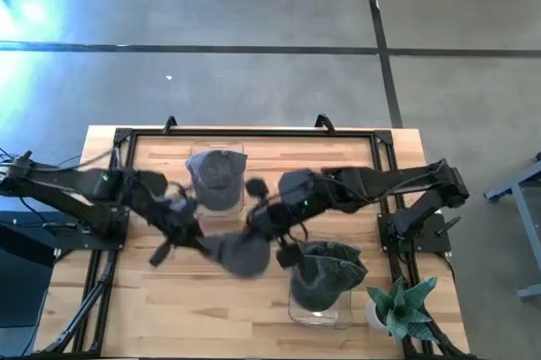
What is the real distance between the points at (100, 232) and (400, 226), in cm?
83.3
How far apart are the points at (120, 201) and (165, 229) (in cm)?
10.5
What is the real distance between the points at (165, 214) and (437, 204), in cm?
57.6
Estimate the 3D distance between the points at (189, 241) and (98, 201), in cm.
19.2
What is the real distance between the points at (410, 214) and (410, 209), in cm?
1.5
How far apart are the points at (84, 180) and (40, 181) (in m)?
0.088
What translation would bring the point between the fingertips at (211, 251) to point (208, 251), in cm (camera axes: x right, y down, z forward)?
-0.6, -0.1, -0.6
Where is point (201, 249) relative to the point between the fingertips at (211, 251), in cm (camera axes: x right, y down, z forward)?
-2.1, -0.6, -0.8
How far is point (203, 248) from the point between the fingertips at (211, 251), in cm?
2.3
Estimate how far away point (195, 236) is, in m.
0.695
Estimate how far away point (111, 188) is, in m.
0.636
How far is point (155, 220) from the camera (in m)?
0.657
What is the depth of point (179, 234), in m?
0.659
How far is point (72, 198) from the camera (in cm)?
84.1
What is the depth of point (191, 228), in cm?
68.4
